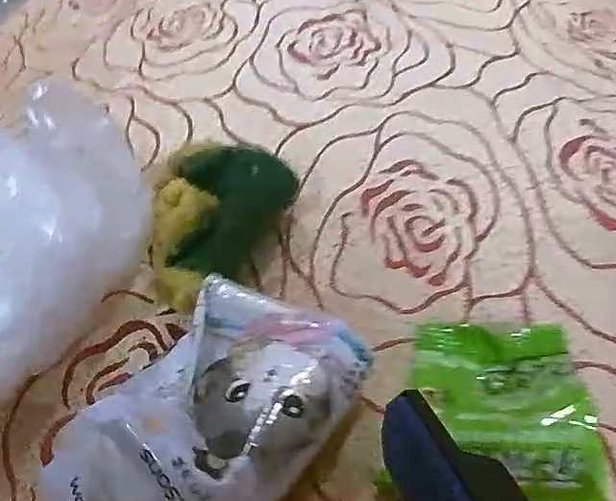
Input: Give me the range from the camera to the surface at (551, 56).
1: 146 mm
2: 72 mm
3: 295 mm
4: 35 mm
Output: 3
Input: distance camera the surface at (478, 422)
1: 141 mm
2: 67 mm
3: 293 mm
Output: 1
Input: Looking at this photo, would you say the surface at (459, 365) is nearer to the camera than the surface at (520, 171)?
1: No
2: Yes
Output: 2
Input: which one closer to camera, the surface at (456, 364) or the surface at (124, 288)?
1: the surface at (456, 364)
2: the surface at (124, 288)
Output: 1
